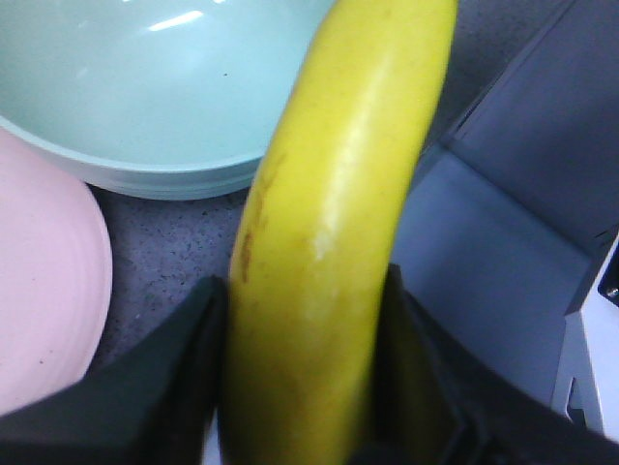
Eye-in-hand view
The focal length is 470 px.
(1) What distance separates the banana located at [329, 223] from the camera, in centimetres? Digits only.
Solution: 10.2
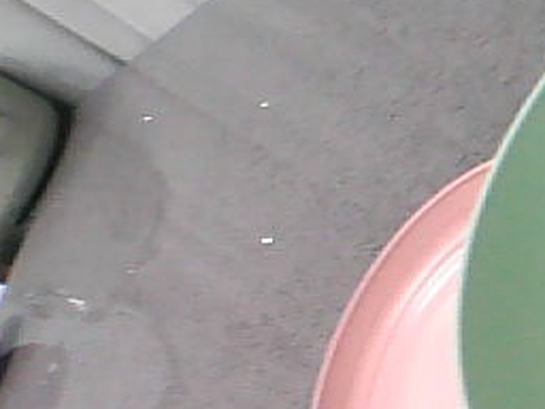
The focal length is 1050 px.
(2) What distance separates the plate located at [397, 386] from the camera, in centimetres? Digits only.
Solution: 47.5
